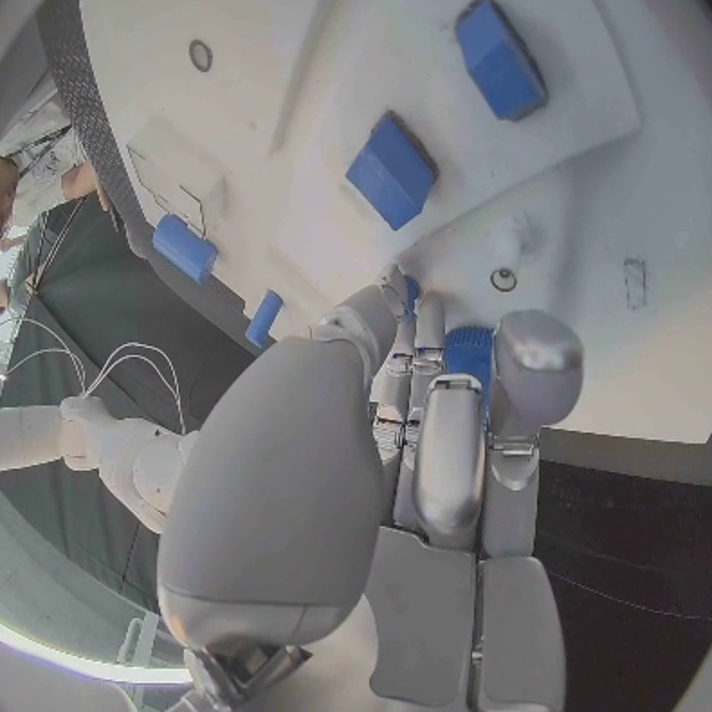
(1) I'd like to know which is nearer the camera: the spot at pixel (388, 204) or the spot at pixel (215, 190).
Solution: the spot at pixel (388, 204)
(2) Please determine how far apart the spot at pixel (485, 226) and the spot at pixel (215, 190) are. I need it in cm. Round it.
Solution: 14 cm
(3) From the camera, how far is the spot at pixel (440, 213)? I need it in cm. Round it.
Solution: 8 cm
(4) At what distance from the camera does the spot at pixel (219, 190) appear? I need it in cm. Round it.
Solution: 12 cm
(5) Determine the distance from the spot at pixel (388, 204) to the spot at pixel (219, 190). I need it in cm. Round it.
Solution: 12 cm
